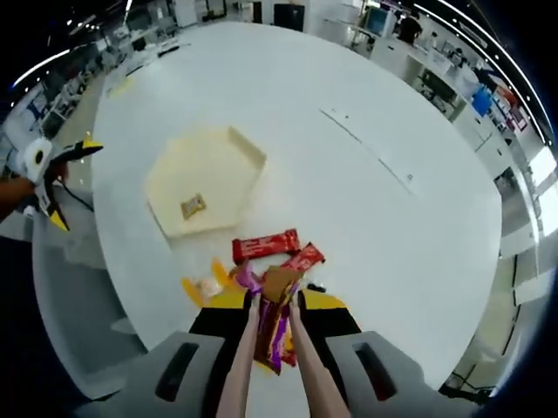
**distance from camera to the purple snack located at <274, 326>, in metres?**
0.107

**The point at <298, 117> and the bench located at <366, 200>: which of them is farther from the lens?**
point at <298, 117>

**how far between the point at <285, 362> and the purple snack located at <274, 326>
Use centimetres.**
16.0

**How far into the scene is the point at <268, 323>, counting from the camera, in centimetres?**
10.8

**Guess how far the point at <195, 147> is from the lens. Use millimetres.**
323

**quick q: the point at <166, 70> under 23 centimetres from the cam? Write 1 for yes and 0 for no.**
0

